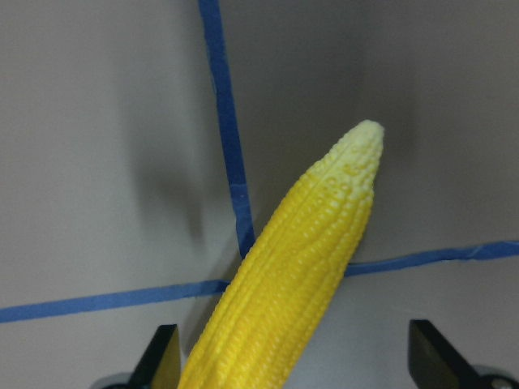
Please find the distance between the corn at (268, 315) and the gripper's fingertips. (in inches) A rough figure will do. Format: JSON Answer: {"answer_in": 1}
